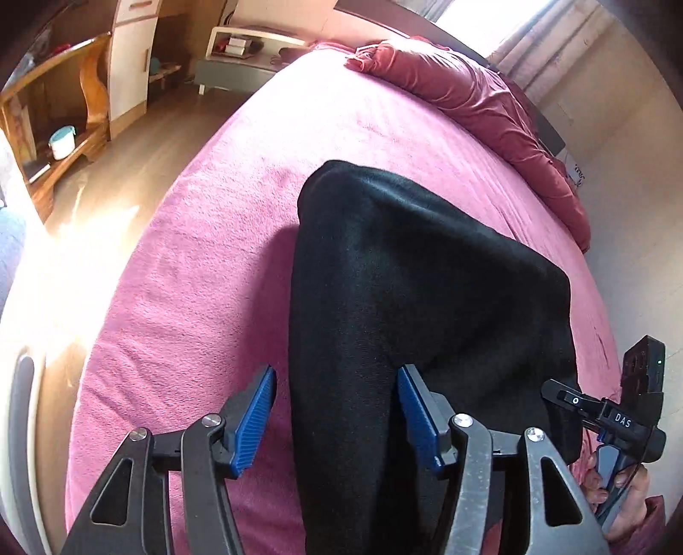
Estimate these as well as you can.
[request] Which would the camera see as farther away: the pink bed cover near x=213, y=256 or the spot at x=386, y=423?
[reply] The pink bed cover near x=213, y=256 is deeper.
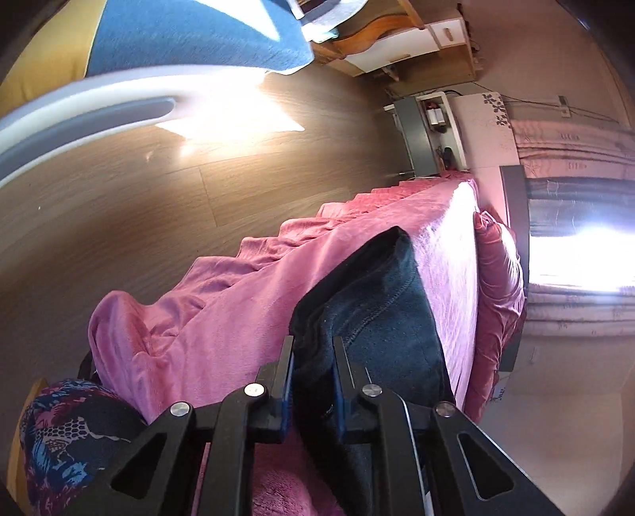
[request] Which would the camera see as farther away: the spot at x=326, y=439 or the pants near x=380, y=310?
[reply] The pants near x=380, y=310 is deeper.
